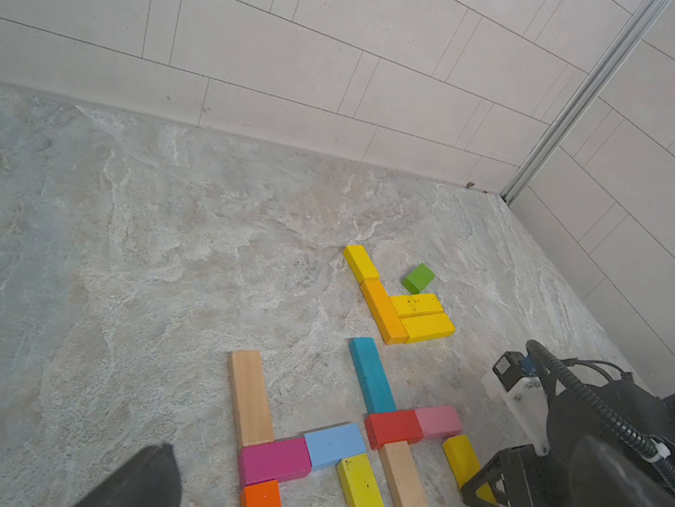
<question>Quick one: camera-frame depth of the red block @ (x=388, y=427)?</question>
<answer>17.4 inches.</answer>
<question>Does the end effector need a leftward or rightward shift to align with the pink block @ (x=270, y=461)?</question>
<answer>Left.</answer>
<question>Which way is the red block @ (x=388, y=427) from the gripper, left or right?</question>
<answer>Right.</answer>
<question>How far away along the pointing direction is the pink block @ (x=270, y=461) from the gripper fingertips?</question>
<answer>6.7 inches.</answer>
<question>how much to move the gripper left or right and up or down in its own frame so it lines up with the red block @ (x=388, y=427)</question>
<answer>0.5 inches right, then 11.6 inches down.</answer>
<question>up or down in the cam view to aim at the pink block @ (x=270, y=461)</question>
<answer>Down.</answer>
